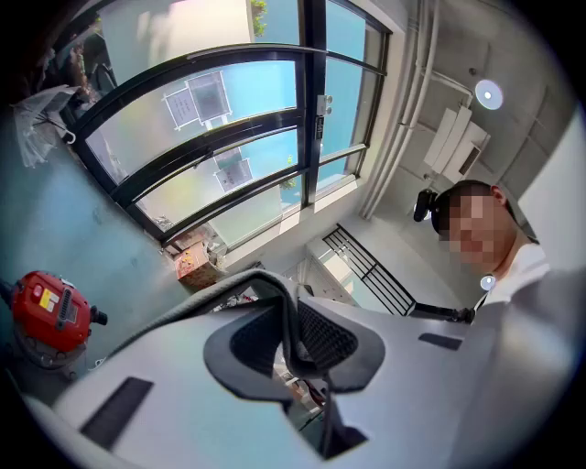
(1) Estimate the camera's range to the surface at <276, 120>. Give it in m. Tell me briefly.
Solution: Somewhere near 1.34 metres.
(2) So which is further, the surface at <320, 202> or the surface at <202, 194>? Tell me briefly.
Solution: That would be the surface at <320, 202>.
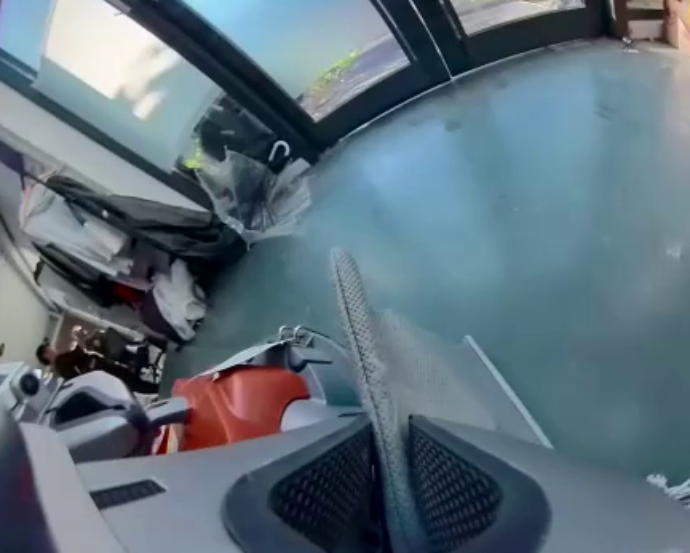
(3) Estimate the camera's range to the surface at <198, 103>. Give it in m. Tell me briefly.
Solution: Somewhere near 1.11 metres.
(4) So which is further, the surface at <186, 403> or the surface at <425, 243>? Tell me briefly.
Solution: That would be the surface at <425, 243>.
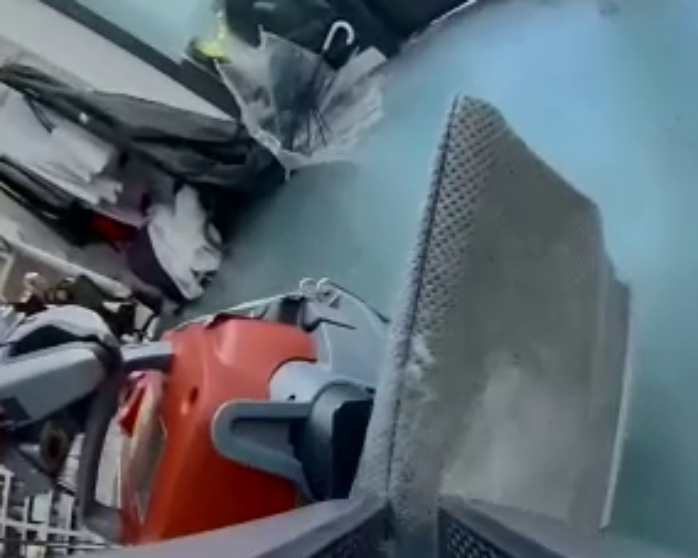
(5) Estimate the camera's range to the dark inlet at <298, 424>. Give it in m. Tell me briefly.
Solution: Somewhere near 0.17 metres.
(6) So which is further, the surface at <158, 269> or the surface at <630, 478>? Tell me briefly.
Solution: That would be the surface at <158, 269>.
